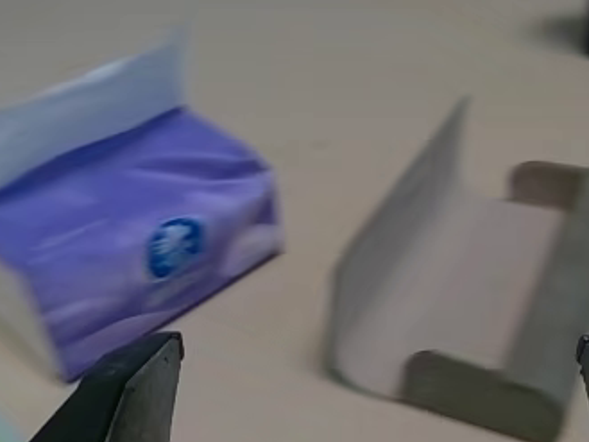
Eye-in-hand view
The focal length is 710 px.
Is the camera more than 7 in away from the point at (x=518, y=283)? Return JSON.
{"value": true}
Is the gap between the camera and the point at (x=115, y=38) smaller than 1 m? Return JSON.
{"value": true}
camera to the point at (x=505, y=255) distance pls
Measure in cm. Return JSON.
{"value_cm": 31.6}
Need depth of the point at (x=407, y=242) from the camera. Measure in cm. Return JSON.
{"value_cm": 30.1}
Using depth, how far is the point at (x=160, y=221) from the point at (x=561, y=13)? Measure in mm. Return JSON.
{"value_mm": 447}
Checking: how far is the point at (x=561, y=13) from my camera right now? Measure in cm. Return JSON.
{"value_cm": 59.1}
